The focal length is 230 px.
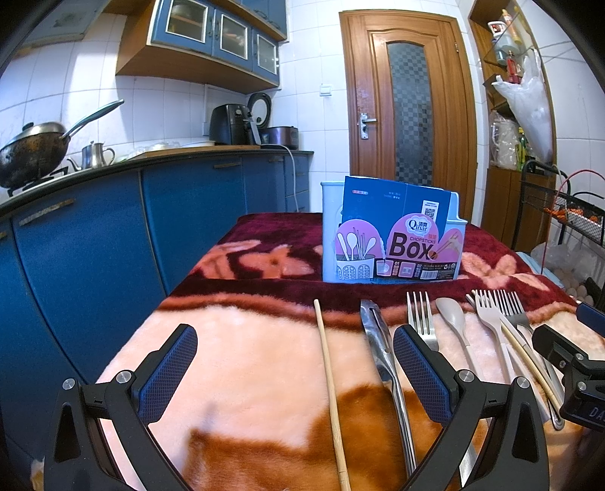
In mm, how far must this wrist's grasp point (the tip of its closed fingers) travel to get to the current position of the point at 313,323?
73

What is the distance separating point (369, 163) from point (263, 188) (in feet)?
2.46

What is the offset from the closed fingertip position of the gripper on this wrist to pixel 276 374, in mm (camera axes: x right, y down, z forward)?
(-14, 47, 19)

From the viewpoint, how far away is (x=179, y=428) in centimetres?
10.2

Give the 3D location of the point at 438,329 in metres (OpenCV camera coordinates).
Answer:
(0.125, 0.063, 0.174)

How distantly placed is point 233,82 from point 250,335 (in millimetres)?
1588

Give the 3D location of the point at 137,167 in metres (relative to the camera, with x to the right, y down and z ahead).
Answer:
(-0.416, -0.237, 0.469)

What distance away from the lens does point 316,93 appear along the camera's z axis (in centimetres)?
130.4

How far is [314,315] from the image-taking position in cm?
20.8

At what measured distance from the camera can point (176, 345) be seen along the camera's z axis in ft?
0.28

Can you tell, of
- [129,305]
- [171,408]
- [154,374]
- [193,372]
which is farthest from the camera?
[129,305]

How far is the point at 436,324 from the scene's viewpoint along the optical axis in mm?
180

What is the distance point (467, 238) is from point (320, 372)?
0.41 meters

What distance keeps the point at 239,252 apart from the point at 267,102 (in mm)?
1501

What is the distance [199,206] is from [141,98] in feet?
2.53

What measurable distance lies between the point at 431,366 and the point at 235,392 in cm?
12.2

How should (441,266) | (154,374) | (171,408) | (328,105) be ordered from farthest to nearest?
(328,105)
(441,266)
(171,408)
(154,374)

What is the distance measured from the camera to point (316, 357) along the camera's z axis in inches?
6.43

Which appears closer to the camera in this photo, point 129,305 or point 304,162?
point 129,305

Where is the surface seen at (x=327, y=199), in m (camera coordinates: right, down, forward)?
(0.033, -0.065, 0.249)

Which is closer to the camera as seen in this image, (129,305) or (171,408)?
(171,408)

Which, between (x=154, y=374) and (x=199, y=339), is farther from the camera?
(x=199, y=339)

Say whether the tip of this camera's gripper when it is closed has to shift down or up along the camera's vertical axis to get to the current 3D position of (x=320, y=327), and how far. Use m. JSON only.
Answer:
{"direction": "down", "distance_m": 0.023}

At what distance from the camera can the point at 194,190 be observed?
26.72 inches

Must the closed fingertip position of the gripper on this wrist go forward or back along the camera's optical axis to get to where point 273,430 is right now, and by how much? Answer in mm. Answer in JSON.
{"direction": "back", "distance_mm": 22}

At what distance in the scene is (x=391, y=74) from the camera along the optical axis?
104.6 cm

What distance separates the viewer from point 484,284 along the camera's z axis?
0.23 metres
